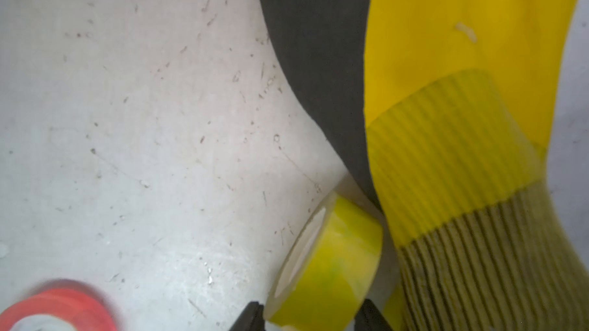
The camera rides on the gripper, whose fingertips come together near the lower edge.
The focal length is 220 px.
Relative to the jaws, the side-to-side position of the yellow roll at x=332, y=276 is 0.8 cm to the right.
The TCP, moving up or down in the tool frame to center on the yellow roll at x=332, y=276, needs to go 2.9 cm up.
From the viewpoint of this photo, the yellow roll at x=332, y=276 is 7.4 cm away.
